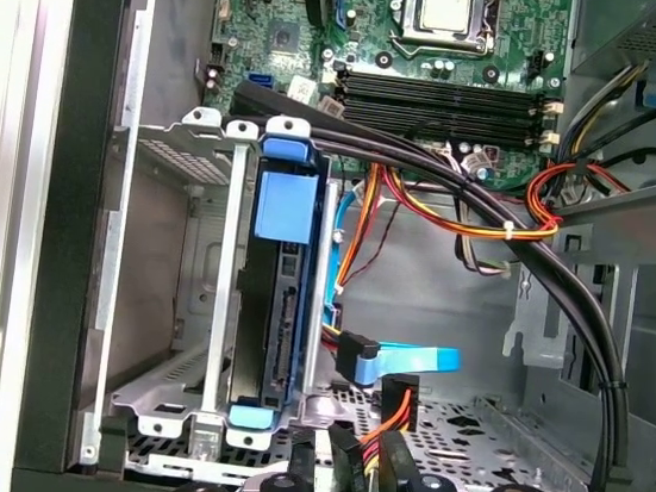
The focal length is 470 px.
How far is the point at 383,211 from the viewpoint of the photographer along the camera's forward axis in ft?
1.137

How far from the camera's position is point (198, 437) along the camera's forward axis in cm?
18.2

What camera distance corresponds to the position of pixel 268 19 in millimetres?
333

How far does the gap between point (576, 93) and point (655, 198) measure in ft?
0.505

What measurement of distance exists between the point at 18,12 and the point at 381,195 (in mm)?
302

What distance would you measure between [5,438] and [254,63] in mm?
328

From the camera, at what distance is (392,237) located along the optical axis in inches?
13.59

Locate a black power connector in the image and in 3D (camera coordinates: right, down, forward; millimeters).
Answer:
[398,399], at (29, 64, 193)

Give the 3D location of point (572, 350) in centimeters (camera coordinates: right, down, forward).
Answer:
(16.9, 7.3, 32.4)

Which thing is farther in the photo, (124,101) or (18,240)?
(18,240)

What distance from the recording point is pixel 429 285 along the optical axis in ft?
1.125

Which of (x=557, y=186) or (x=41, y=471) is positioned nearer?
(x=41, y=471)

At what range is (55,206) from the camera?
0.551 ft

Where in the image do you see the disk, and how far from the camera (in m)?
(282, 307), 0.188 m

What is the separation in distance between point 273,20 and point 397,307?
220mm

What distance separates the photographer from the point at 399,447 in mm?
129

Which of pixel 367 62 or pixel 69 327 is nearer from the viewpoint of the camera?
pixel 69 327

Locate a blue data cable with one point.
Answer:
(404,359)

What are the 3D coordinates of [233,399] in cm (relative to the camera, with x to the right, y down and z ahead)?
(-3.8, 6.1, 18.5)

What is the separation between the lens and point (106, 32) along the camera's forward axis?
172mm
